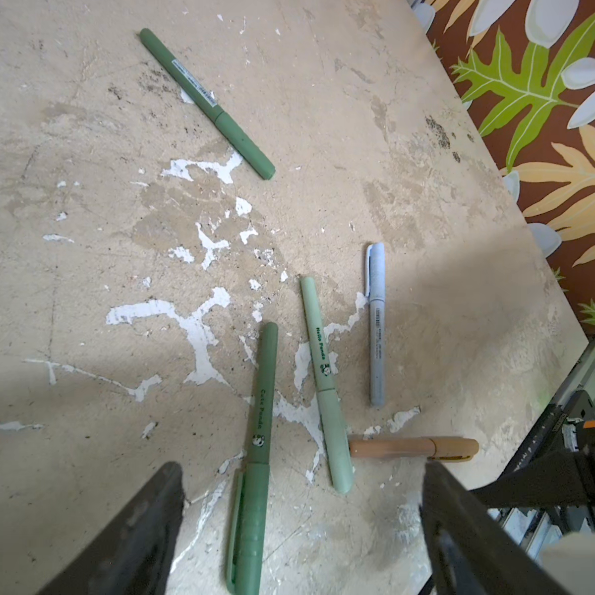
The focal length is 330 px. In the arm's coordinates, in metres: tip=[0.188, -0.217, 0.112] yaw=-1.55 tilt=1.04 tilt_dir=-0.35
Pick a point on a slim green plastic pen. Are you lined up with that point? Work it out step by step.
Slim green plastic pen: pixel (329, 405)
Spot straight below the gripper: (193, 483)
Error right in the image ≈ 0.081 m
Error up in the image ≈ 0.042 m
Image right, in the arm's axes = (cos(yaw), sin(yaw)) = (cos(-1.55), sin(-1.55)) = (0.021, -1.000)
Image up, in the arm's axes = (-sin(yaw), cos(yaw)) = (1.000, 0.021)
Move = error right × image right + error up × image up = 0.081 × (0.021, -1.000) + 0.042 × (1.000, 0.021) = (0.044, -0.080) m
Target = tip + move = (0.188, -0.217) + (0.044, -0.080) = (0.232, -0.297) m
Distance to move = √(0.044² + (-0.080)²) = 0.091 m
Lined up (within 0.02 m)? 0.091 ≥ 0.02, so no
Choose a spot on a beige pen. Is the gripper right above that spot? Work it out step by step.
Beige pen: pixel (439, 447)
Spot straight below the gripper: (193, 483)
Error right in the image ≈ 0.184 m
Error up in the image ≈ 0.021 m
Image right, in the arm's axes = (cos(yaw), sin(yaw)) = (cos(-1.55), sin(-1.55)) = (0.021, -1.000)
Image up, in the arm's axes = (-sin(yaw), cos(yaw)) = (1.000, 0.021)
Move = error right × image right + error up × image up = 0.184 × (0.021, -1.000) + 0.021 × (1.000, 0.021) = (0.025, -0.184) m
Target = tip + move = (0.188, -0.217) + (0.025, -0.184) = (0.213, -0.401) m
Distance to move = √(0.025² + (-0.184)²) = 0.186 m
Lined up (within 0.02 m)? 0.186 ≥ 0.02, so no
